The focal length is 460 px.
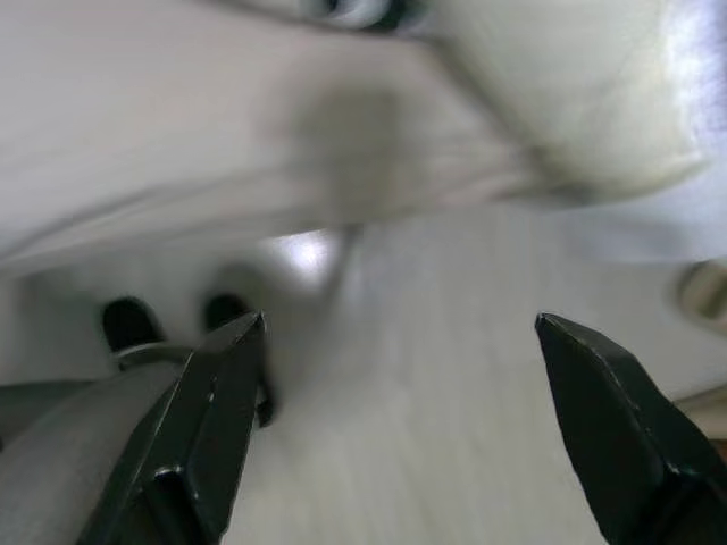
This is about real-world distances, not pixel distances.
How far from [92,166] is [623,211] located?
0.231 metres

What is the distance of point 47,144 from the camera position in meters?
0.190

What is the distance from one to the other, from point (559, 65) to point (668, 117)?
46 millimetres

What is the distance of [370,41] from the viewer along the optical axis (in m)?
0.205

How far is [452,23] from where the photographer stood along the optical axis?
0.539 ft

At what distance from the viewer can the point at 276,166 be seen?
8.39 inches

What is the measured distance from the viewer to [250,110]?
20.3 cm

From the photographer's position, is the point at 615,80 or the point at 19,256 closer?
the point at 615,80

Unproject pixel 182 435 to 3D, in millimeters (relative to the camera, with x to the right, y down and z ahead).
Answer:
(-27, 25, 69)

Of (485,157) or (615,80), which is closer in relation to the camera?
(615,80)

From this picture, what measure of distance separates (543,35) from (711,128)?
7.6cm

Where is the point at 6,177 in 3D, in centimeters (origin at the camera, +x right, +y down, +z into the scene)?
(-14.8, -3.8, 19.0)

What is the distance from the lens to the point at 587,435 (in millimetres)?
86

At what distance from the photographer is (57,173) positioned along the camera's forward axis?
0.633 ft

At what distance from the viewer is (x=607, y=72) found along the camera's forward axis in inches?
6.07

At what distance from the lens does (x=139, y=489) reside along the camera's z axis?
6.3 centimetres

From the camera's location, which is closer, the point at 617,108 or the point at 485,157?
the point at 617,108

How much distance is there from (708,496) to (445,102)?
190mm

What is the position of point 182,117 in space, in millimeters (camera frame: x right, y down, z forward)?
(-78, -65, 198)

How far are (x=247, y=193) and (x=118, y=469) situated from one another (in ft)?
0.557
